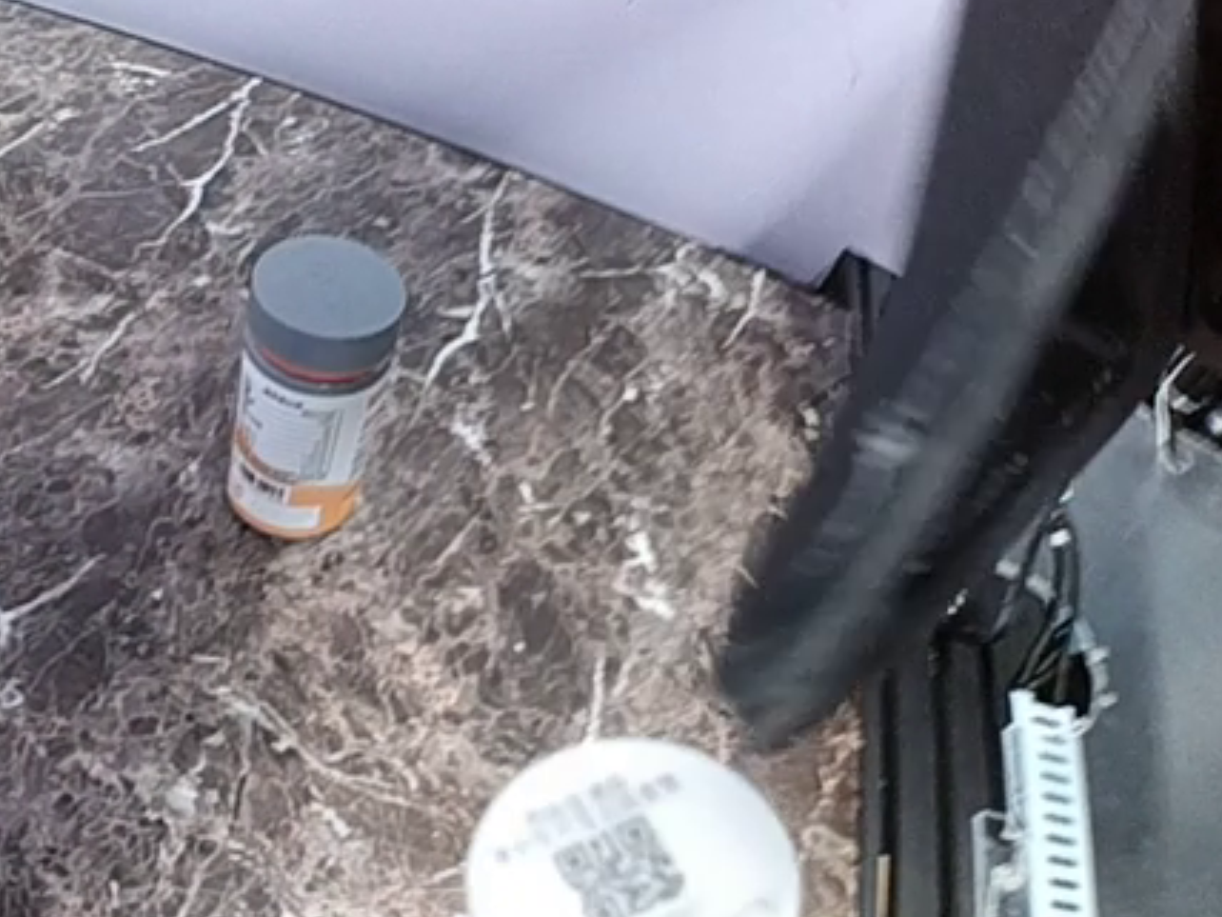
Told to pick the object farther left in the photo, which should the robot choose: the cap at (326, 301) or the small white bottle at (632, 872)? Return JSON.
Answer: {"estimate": "the cap"}
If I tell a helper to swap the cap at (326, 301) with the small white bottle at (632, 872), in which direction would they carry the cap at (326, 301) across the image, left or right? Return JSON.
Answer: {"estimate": "right"}
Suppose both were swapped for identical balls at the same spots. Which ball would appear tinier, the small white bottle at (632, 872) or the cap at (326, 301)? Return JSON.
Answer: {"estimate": "the cap"}
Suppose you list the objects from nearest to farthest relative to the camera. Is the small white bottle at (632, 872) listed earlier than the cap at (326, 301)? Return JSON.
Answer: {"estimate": "yes"}
